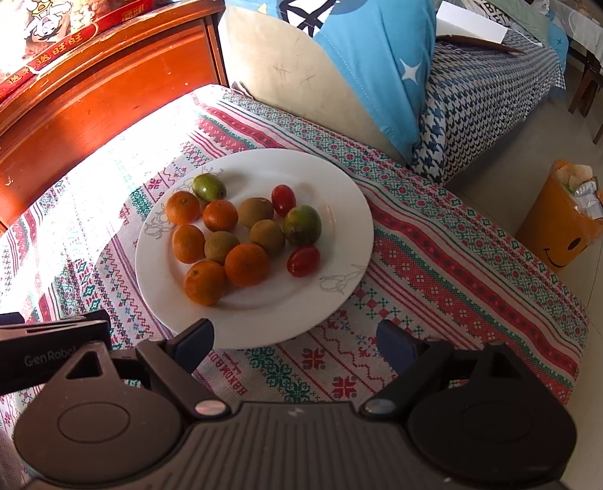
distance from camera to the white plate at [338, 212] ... 23.8cm
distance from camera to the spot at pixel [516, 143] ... 78.7cm
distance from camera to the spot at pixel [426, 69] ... 21.7cm
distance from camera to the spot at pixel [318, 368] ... 17.6cm
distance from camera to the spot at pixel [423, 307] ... 19.2cm
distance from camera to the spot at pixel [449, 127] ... 35.0cm
